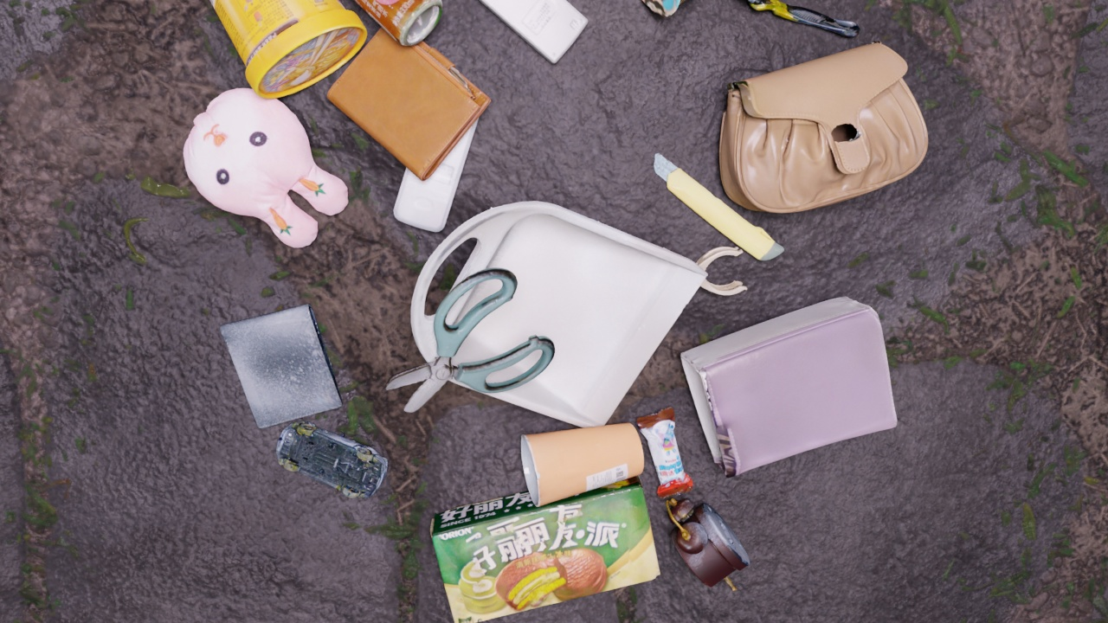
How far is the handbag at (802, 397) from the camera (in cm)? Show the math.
Endpoints: (697, 412), (887, 355)
True size ≈ 21.4 cm
Size in the image = sqrt((887 - 697)^2 + (412 - 355)^2) = 198 px
Focal length ≈ 790 px
Distance = focal length * true size / size in the image = 790 * 21.4 / 198 = 85.4 cm
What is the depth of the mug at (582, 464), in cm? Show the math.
Endpoints: (523, 472), (643, 446)
True size ≈ 13.4 cm
Size in the image = sqrt((643 - 523)^2 + (472 - 446)^2) = 123 px
Distance = focal length * true size / size in the image = 790 * 13.4 / 123 = 86.1 cm
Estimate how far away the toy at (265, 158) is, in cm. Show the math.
Endpoints: (196, 117), (316, 237)
True size ≈ 16.9 cm
Size in the image = sqrt((316 - 196)^2 + (237 - 117)^2) = 170 px
Distance = focal length * true size / size in the image = 790 * 16.9 / 170 = 78.5 cm
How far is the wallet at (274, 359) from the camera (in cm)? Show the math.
Endpoints: (267, 314), (301, 418)
True size ≈ 11.7 cm
Size in the image = sqrt((301 - 267)^2 + (418 - 314)^2) = 109 px
Distance = focal length * true size / size in the image = 790 * 11.7 / 109 = 84.8 cm
